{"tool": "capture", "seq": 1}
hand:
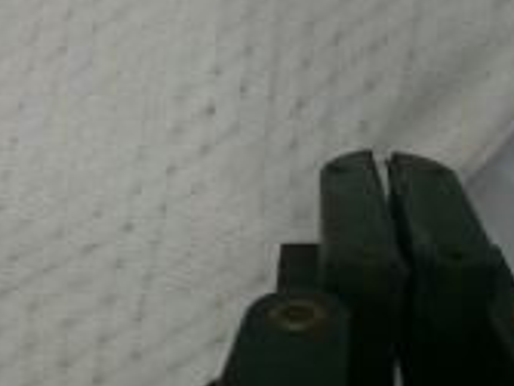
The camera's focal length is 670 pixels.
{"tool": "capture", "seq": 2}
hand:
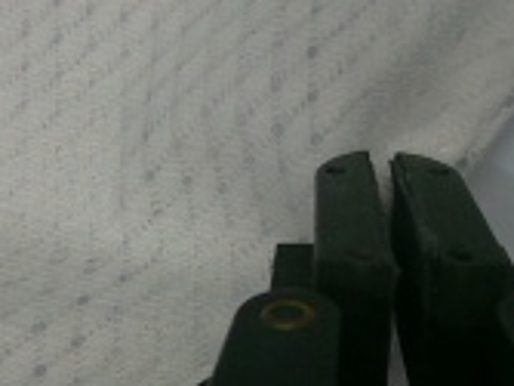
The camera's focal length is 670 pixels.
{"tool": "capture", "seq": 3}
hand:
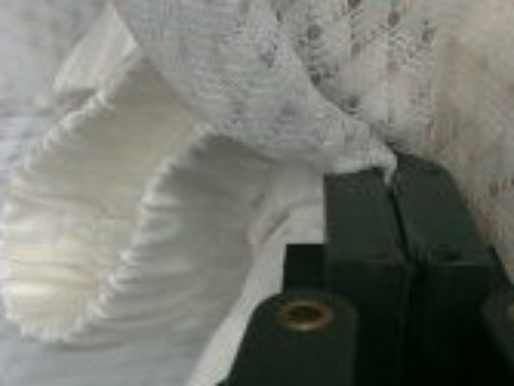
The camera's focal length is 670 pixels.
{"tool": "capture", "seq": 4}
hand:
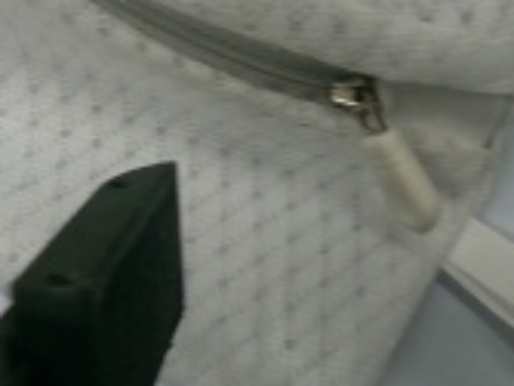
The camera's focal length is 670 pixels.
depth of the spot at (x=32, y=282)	6.7 cm.
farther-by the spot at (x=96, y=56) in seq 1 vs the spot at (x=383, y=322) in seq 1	6.8 cm.
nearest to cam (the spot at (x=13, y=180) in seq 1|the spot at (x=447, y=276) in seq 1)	The spot at (x=447, y=276) in seq 1.
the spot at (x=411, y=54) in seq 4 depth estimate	12.3 cm.
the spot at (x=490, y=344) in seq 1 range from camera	6.9 cm.
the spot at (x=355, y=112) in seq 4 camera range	13.0 cm.
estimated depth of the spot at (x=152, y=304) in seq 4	8.2 cm.
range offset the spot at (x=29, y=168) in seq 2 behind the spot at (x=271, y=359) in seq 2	6.3 cm.
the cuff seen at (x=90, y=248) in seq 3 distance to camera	18.3 cm.
